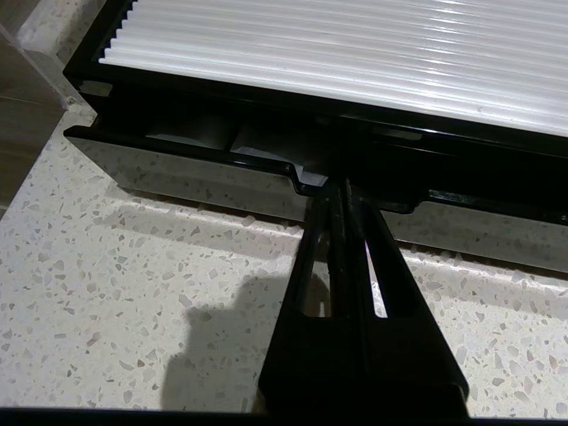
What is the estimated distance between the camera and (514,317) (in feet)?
0.504

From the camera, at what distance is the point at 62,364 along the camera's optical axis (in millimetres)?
168

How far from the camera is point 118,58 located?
142 mm

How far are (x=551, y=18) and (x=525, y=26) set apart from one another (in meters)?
0.011

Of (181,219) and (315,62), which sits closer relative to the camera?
(315,62)

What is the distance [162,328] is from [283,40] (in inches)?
4.97

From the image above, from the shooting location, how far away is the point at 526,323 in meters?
0.152

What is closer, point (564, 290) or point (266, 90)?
point (266, 90)

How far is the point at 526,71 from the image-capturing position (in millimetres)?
125

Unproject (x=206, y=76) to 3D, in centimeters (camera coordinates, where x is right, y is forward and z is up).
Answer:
(-2.6, 13.4, 4.6)

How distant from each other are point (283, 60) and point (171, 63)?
0.039 meters

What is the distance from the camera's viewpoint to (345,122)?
4.79 inches

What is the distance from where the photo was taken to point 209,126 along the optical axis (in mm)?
145

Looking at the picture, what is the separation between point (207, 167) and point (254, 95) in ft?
0.100

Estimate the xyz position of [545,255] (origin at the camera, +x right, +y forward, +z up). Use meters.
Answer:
(0.097, 0.136, -0.016)

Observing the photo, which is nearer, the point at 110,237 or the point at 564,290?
the point at 564,290

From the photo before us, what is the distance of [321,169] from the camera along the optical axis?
14.9 centimetres
